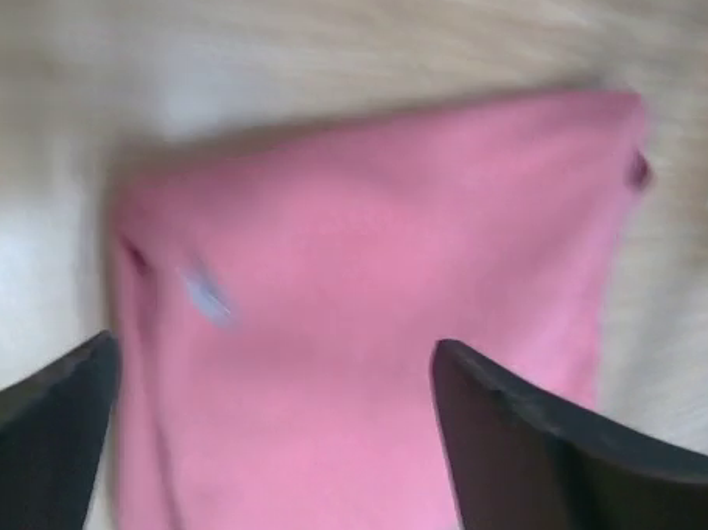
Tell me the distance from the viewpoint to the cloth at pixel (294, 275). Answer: 8.4in
